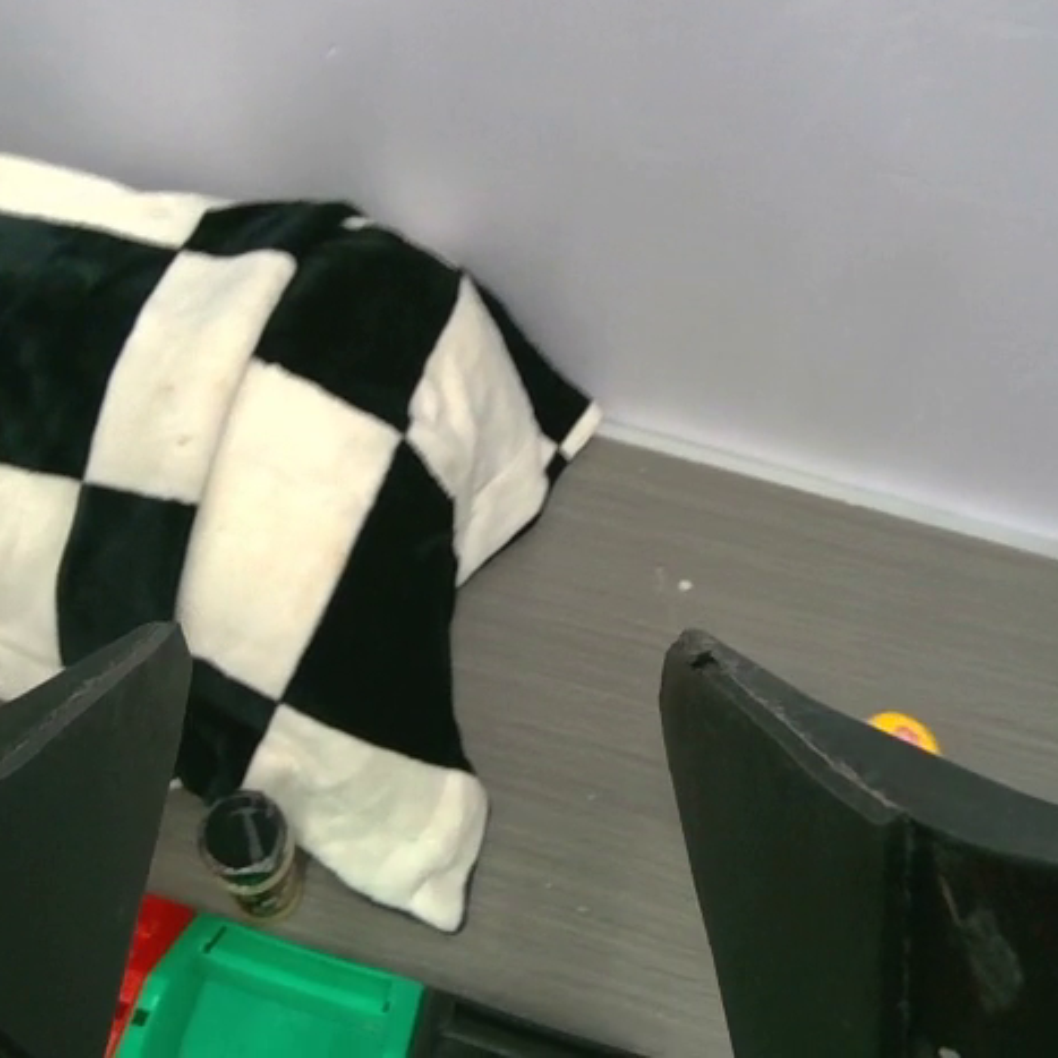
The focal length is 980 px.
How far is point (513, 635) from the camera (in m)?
0.628
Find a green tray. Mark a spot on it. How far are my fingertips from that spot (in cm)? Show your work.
Where the fingertips would meet: at (414, 645), depth ≈ 14.9 cm
Green tray: at (250, 995), depth ≈ 50.2 cm
Ahead = object depth - fingertip depth = 50.2 - 14.9 = 35.3 cm
Right of the fingertips ≈ -9.1 cm
Down from the fingertips ≈ 22.3 cm
Distance = √(ahead² + right² + down²) = √(35.3² + (-9.1)² + 22.3²) = 42.7 cm
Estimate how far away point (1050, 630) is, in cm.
65.4
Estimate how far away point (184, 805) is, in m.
0.558
